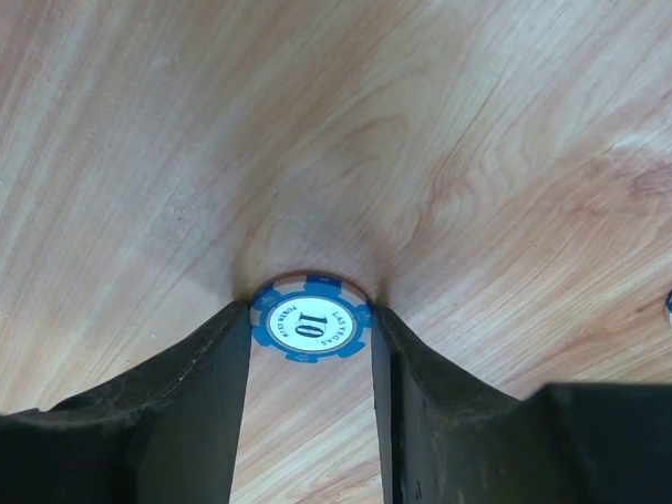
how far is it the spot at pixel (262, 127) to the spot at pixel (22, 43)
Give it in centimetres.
Approx. 5.1cm
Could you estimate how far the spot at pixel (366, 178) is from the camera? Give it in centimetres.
Approx. 11.6cm
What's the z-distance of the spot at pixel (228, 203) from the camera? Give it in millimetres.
Approx. 122mm
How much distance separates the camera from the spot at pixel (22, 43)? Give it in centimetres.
Approx. 9.5cm
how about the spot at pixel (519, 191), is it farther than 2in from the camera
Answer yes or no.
Yes
